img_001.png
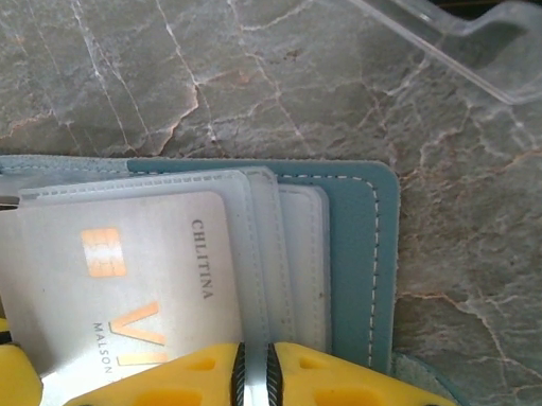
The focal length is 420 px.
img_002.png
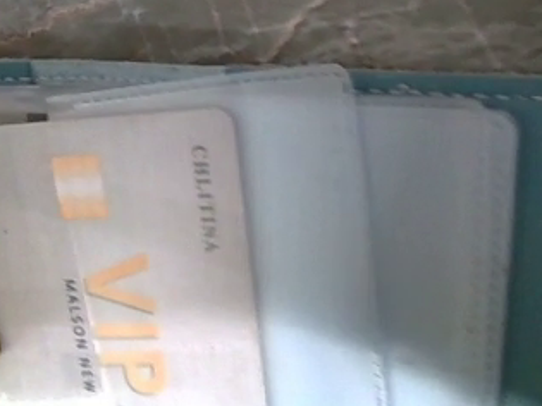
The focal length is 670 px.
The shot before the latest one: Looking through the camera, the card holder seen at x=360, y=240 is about 0.080 m away.
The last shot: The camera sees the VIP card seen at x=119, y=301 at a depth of 0.120 m.
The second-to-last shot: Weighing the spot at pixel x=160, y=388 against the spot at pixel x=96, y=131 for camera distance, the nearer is the spot at pixel x=160, y=388.
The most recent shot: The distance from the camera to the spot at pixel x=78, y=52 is 0.126 m.
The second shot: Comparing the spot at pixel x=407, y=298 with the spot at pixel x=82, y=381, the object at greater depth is the spot at pixel x=82, y=381.
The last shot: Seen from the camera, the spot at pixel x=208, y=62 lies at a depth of 0.114 m.
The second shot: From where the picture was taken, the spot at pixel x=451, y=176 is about 0.096 m away.
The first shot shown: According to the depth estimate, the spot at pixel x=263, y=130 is 0.084 m from the camera.
